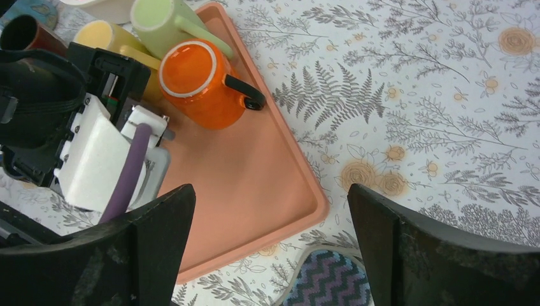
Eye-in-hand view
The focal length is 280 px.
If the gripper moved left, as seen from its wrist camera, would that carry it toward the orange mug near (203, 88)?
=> Yes.
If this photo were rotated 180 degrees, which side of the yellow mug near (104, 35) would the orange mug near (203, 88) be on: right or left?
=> Left.
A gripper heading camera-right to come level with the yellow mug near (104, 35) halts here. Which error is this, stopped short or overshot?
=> Overshot.
